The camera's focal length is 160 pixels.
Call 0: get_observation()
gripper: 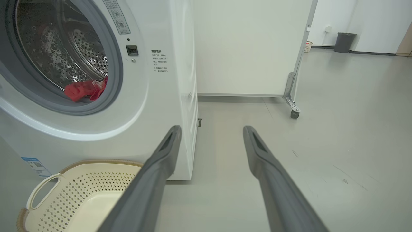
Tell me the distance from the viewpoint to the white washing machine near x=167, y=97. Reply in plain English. It's about 38.8cm away.
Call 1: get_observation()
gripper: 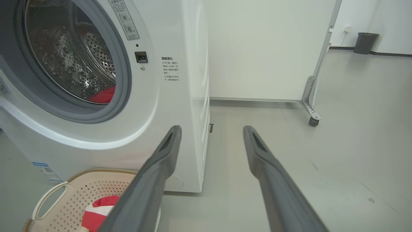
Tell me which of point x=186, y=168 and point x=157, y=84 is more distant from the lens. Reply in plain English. Point x=186, y=168, it's more distant.
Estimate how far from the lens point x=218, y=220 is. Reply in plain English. Maybe 50.8cm.
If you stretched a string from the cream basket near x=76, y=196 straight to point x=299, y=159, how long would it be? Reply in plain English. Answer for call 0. Just about 88.1cm.
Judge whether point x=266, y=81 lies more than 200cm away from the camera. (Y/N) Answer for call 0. N
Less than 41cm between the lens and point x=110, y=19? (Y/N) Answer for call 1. Y
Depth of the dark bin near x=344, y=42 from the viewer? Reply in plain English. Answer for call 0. I'd estimate 284.5cm.
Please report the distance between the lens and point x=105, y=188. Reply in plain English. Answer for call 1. That's 52.7cm.
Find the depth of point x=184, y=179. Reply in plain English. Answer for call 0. I'd say 59.1cm.
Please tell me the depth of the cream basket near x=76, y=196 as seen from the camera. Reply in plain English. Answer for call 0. 50.9cm from the camera.
